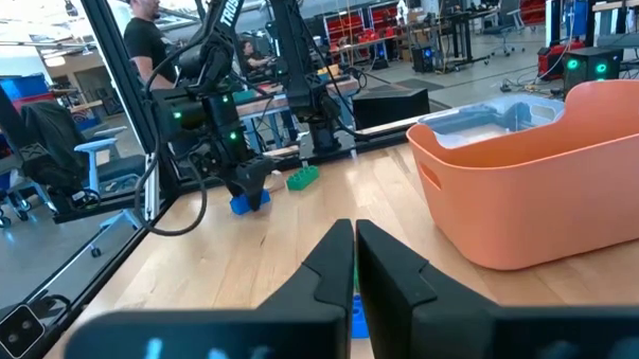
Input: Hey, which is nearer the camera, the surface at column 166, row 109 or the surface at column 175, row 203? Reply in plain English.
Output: The surface at column 166, row 109 is closer.
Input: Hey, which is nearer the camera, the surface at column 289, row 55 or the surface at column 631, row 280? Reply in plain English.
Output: The surface at column 631, row 280 is closer.
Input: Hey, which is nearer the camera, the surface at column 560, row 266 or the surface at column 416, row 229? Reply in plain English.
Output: The surface at column 560, row 266 is closer.
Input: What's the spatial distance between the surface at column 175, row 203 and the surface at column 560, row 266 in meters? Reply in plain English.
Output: 0.665 m
